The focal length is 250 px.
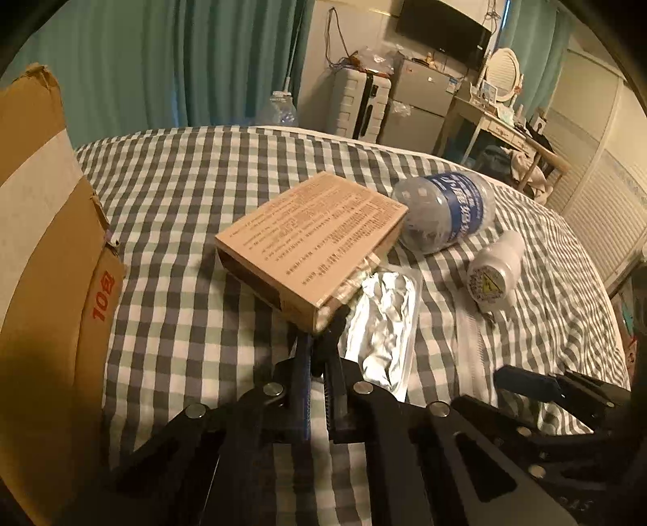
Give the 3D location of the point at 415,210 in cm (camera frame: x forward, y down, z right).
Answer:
(16.4, -4.8, 7.4)

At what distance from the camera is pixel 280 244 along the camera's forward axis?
12.5cm

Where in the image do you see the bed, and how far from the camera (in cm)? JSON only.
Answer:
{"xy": [182, 194], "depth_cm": 18.0}

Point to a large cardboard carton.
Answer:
(44,263)

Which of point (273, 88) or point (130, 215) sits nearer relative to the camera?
point (130, 215)

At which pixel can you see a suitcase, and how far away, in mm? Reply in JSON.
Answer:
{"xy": [359, 105], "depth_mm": 1142}

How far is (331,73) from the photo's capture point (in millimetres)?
1262

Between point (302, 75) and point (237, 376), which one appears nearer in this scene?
point (237, 376)

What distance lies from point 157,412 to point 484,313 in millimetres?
231

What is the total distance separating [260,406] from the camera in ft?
0.23

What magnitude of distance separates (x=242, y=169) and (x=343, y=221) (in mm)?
122

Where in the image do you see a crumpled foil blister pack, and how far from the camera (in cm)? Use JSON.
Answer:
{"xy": [384, 323], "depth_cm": 13.9}

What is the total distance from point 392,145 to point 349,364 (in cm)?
160.1

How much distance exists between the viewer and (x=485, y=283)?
15.0cm

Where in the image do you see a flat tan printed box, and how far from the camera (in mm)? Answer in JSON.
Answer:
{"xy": [311, 234], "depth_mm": 131}

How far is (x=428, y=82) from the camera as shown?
1.00 meters

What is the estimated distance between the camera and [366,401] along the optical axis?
0.236 ft

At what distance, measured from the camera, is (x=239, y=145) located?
0.21 m

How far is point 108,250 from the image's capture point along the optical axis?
0.11 m

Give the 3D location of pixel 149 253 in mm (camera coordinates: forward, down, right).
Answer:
(147, -17, -115)

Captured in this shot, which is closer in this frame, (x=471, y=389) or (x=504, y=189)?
(x=471, y=389)

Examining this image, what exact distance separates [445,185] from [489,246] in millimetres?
60
